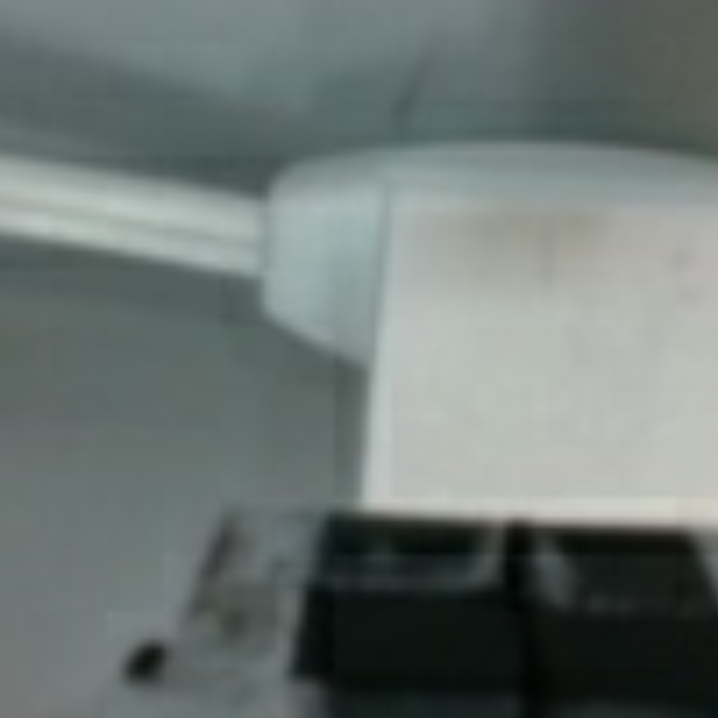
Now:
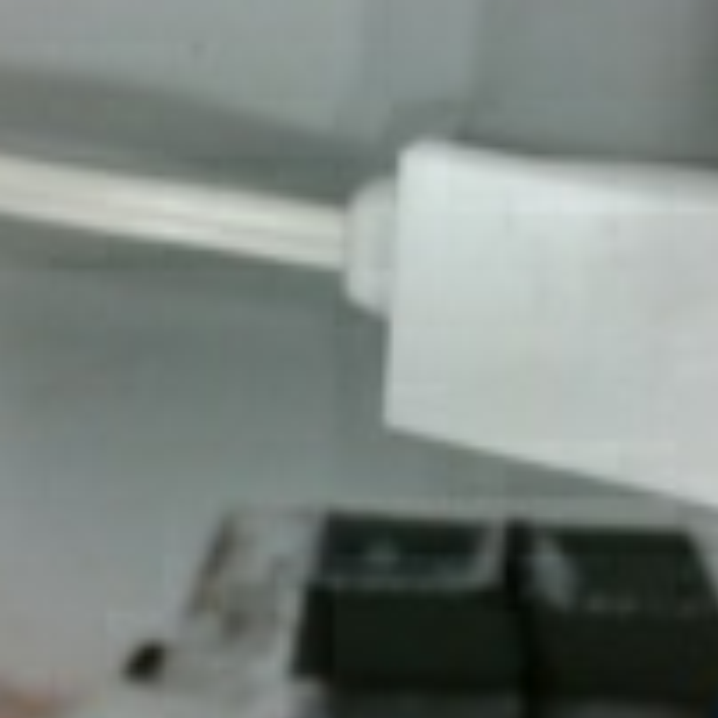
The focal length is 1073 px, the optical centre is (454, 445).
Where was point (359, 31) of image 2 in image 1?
out of view
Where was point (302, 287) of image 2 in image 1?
[212, 293]
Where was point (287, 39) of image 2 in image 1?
out of view
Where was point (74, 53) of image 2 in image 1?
out of view
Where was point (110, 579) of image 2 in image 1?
out of view
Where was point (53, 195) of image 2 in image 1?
out of view
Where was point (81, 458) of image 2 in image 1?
out of view
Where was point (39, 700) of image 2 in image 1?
out of view
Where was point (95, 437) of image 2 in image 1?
out of view
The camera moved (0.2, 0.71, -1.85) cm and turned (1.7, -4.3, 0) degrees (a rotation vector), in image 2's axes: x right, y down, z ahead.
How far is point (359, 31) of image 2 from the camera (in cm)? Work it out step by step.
Same point in image 1: out of view, so can't triangulate
Estimated depth: about 11.5 cm
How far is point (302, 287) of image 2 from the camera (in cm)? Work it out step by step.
Same point in image 1: (212, 293)
Lens distortion: small
Without the rotation = (212, 293) rotated by (-1.7, 4.3, 0) degrees = (296, 327)
Parallax in y = 327 - 287 = 40 px
Pixels from centre = 327 - 445 = -118 px
Depth = (focal length * move down - pixels from centre * move ahead) / parallax = (1073 * 0.71 - (-118) * (-1.85)) / 40 = (761.83 - 218.3) / 40 = 543.53 / 40 = 13.6 cm
